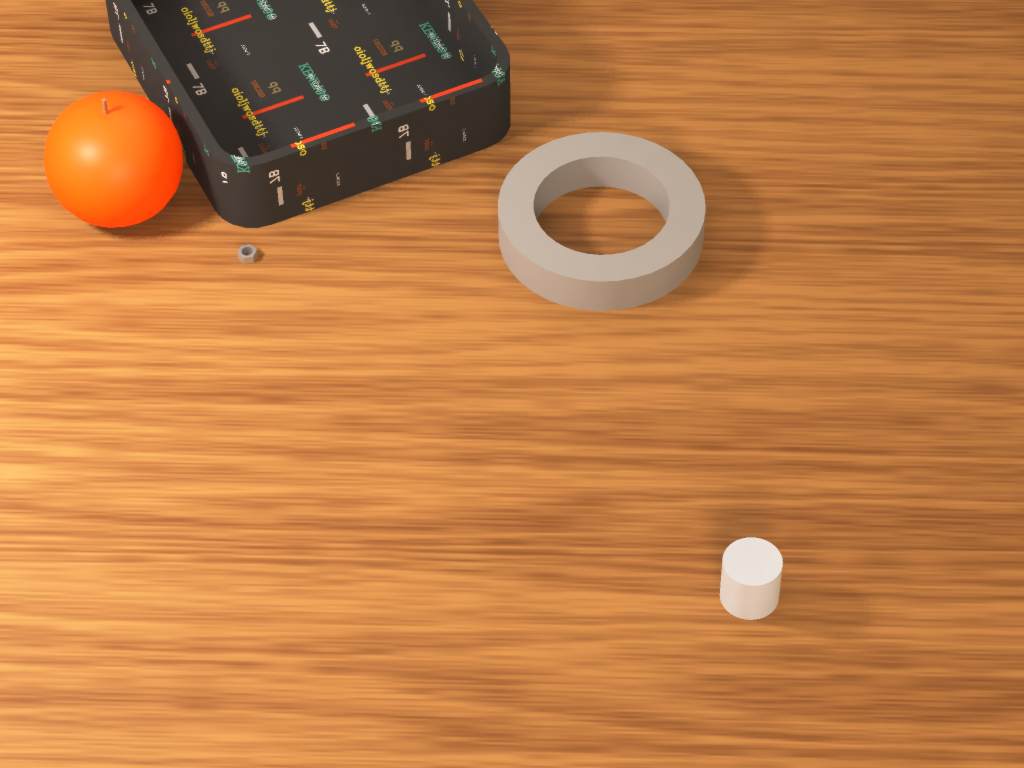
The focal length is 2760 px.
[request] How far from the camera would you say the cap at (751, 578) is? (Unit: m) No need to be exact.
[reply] 1.4
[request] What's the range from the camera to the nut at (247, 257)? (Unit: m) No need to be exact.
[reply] 1.5
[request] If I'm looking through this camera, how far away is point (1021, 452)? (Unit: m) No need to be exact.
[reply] 1.4
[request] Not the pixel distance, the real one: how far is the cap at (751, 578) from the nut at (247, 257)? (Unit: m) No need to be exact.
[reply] 0.4
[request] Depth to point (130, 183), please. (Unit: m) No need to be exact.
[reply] 1.5
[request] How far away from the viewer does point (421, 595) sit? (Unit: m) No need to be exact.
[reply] 1.4
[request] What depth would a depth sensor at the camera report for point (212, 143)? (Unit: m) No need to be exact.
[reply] 1.5
